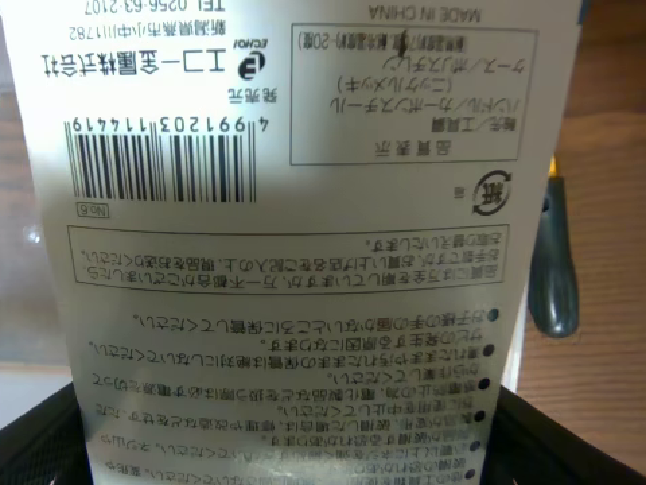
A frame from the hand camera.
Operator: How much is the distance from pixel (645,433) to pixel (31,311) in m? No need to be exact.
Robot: Approximately 0.34 metres.
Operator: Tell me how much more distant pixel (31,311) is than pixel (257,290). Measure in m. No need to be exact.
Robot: Approximately 0.17 metres.
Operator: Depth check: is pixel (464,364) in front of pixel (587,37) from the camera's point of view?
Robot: Yes.
